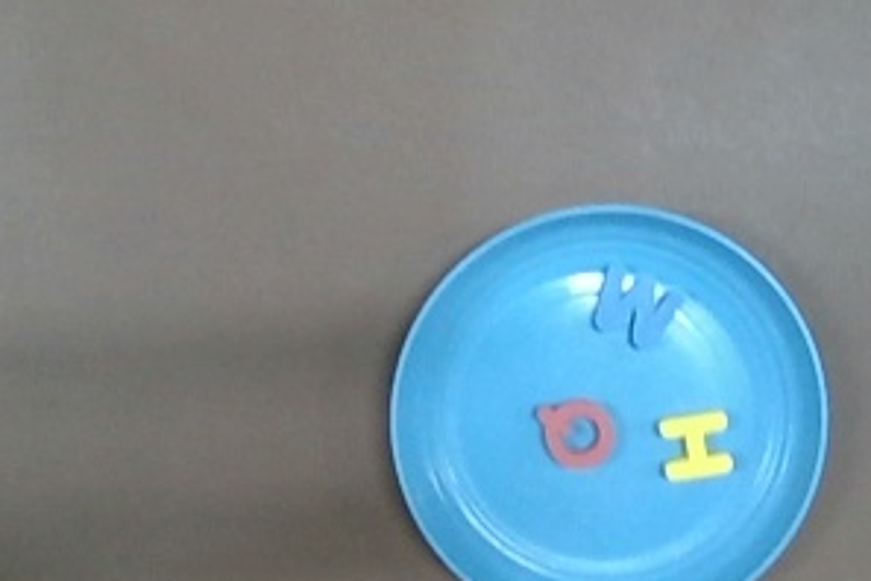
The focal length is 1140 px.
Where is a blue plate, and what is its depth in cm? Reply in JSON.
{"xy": [611, 388], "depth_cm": 53.1}
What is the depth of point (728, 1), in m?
0.517
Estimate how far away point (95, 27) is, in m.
0.528
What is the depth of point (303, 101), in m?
0.528
